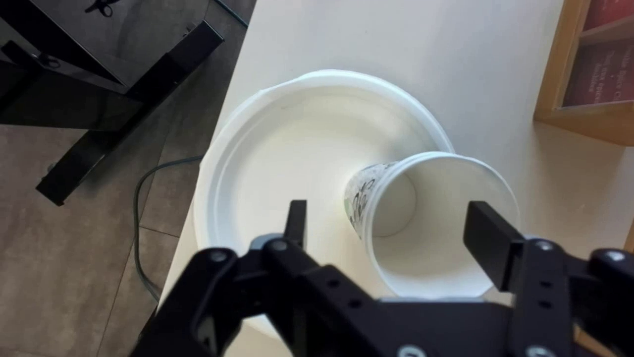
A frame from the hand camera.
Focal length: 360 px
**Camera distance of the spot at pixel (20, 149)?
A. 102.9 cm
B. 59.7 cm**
A

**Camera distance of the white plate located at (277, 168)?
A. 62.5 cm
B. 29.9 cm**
B

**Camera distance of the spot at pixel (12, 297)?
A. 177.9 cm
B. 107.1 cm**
B

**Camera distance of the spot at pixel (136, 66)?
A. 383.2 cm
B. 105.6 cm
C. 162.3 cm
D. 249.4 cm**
B

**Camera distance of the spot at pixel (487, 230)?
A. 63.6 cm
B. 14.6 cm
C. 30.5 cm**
B

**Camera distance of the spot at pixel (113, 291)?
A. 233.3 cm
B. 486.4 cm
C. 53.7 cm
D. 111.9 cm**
D

